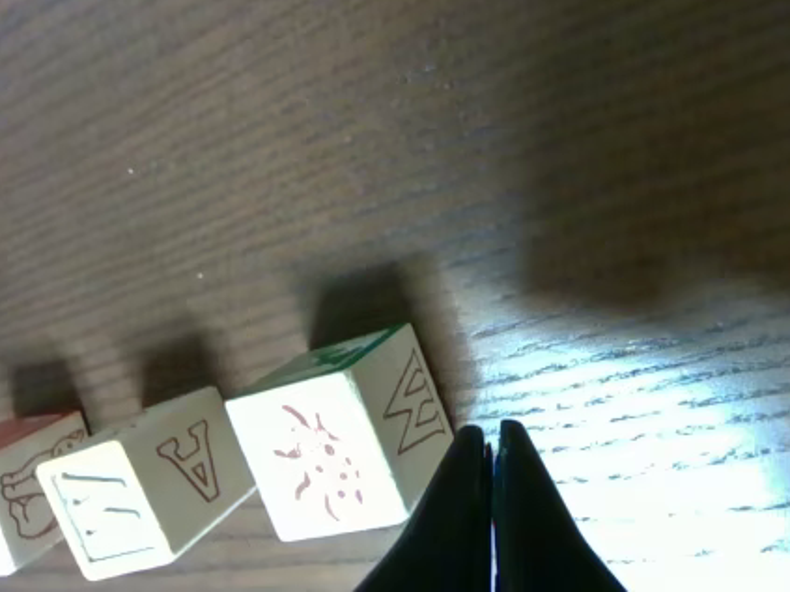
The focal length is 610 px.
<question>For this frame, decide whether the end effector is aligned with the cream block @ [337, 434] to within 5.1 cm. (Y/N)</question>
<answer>Y</answer>
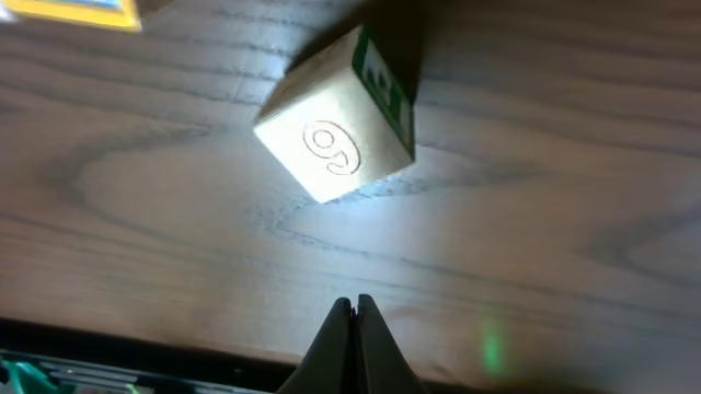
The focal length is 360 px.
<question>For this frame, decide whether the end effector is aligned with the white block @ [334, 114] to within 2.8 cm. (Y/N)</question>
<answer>N</answer>
